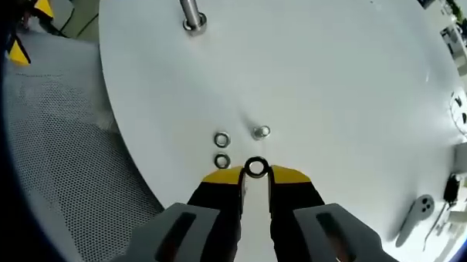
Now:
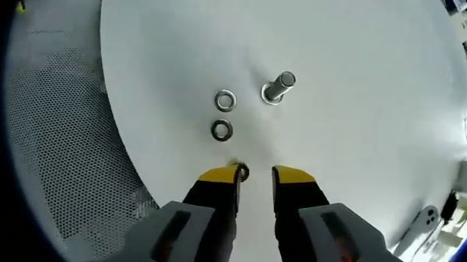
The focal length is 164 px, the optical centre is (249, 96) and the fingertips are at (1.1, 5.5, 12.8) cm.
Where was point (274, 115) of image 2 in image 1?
[262, 146]
